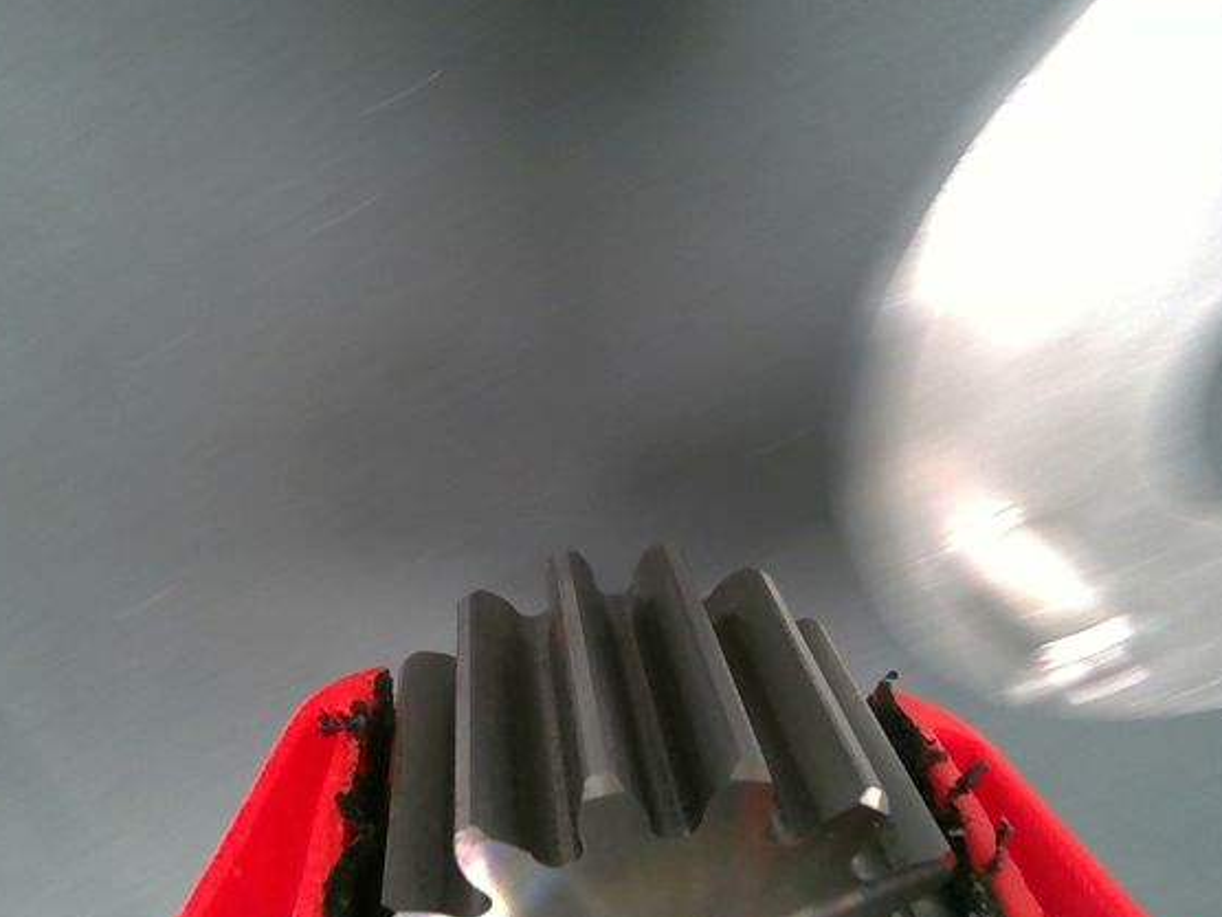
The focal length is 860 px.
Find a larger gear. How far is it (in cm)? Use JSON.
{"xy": [658, 816], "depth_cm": 6.6}
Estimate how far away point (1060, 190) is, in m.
0.100
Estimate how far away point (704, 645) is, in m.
0.075
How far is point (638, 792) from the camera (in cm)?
6.4
